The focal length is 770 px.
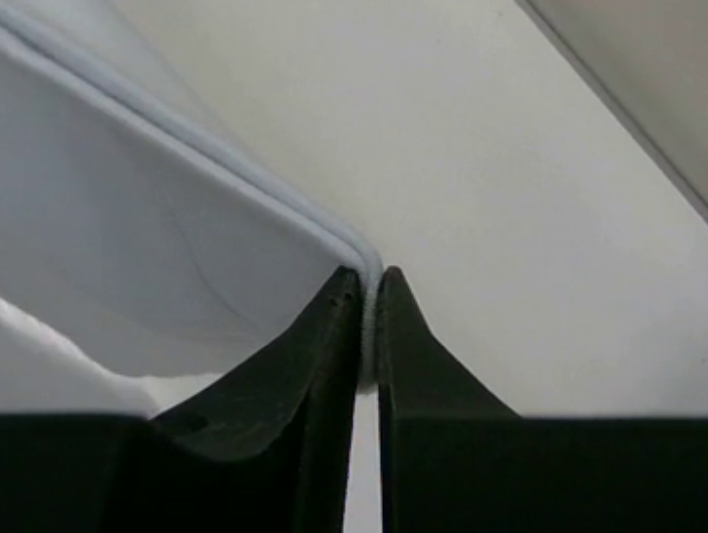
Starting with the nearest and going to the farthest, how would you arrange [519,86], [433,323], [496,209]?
[433,323] → [496,209] → [519,86]

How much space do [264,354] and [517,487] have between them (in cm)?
6.9

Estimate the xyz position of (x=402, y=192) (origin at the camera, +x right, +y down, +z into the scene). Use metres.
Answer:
(0.039, -0.060, 0.610)

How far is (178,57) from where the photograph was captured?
0.585 m

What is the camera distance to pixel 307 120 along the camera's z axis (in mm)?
603

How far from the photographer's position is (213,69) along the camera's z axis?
591 millimetres

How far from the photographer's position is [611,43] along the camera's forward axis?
696mm

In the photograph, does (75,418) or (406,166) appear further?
(406,166)

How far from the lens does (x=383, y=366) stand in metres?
0.098

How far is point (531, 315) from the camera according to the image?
613 mm

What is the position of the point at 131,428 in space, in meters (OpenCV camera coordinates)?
(-0.010, 0.007, 0.035)

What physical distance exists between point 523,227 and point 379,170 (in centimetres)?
13.2

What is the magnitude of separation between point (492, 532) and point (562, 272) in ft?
2.055

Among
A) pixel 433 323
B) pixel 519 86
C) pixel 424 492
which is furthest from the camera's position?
pixel 519 86

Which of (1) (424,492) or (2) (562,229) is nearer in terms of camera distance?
(1) (424,492)

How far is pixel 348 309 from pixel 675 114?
0.667 m

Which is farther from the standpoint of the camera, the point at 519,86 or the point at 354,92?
the point at 519,86

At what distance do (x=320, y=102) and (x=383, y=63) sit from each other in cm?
7.2

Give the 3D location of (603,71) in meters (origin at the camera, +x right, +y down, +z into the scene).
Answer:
(0.245, -0.191, 0.723)

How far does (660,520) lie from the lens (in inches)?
1.25

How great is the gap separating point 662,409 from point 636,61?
0.314 meters

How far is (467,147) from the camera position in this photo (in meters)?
0.643

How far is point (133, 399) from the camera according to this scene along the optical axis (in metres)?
0.505
